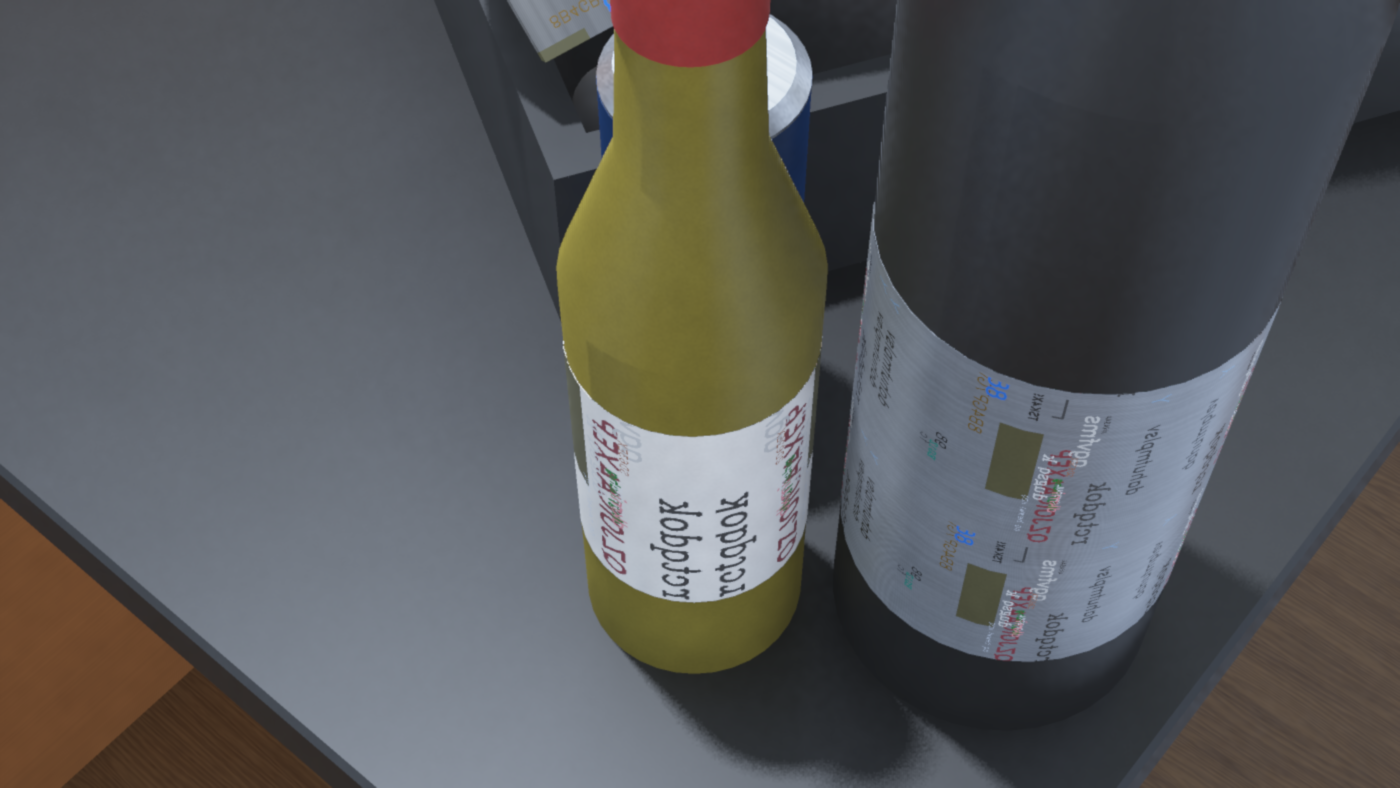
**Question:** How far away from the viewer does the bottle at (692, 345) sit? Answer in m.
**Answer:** Approximately 0.393 meters

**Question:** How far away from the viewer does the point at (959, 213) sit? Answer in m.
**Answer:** Approximately 0.351 meters

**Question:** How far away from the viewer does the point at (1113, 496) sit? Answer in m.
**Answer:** Approximately 0.406 meters

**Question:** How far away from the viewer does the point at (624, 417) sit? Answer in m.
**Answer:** Approximately 0.417 meters

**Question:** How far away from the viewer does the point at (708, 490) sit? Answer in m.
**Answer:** Approximately 0.435 meters

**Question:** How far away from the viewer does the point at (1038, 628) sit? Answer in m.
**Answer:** Approximately 0.454 meters

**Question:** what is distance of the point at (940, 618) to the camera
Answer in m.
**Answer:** Approximately 0.462 meters

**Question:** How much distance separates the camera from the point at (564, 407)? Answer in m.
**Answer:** Approximately 0.561 meters

